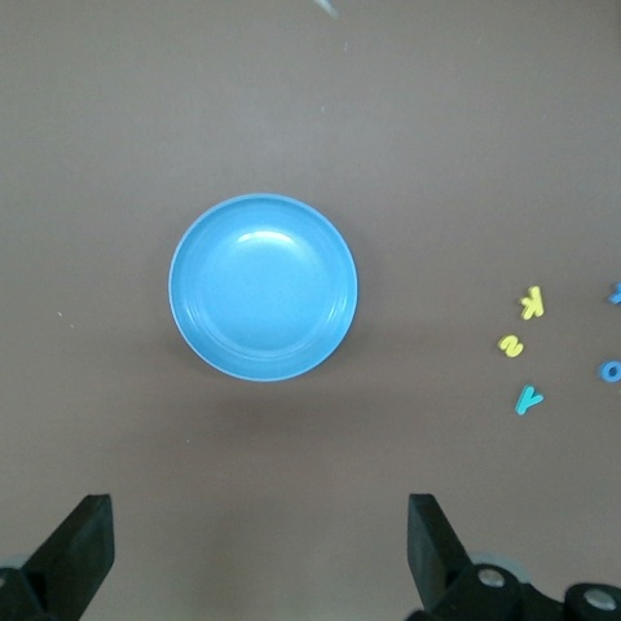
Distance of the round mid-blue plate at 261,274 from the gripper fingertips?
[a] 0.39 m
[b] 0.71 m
[a] 0.39 m
